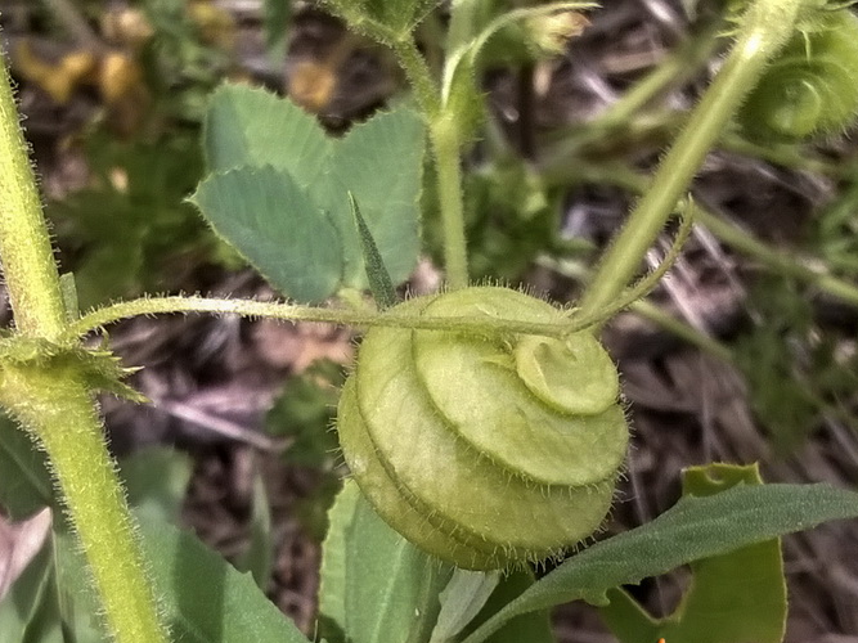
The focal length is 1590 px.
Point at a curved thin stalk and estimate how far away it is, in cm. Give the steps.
Position in the image: (301, 315)
Edge pixels: (77, 319), (567, 327)
Size in pixels = √((567 - 77)² + (327 - 319)²) = 490 px
True size ≈ 2.2 cm
Distance = focal length · true size / size in pixels = 1590 · 2.2 / 490 = 7.1 cm
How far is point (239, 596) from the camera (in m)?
0.089
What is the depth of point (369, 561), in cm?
9.8
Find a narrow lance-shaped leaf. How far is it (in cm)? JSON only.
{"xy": [682, 545], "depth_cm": 7.8}
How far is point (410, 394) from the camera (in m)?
0.072
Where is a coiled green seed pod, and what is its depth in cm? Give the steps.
Position in the image: (484, 431)
Edge pixels: (350, 377), (612, 485)
Size in pixels = √((612 - 350)² + (485 - 377)²) = 283 px
True size ≈ 1.3 cm
Distance = focal length · true size / size in pixels = 1590 · 1.3 / 283 = 7.3 cm
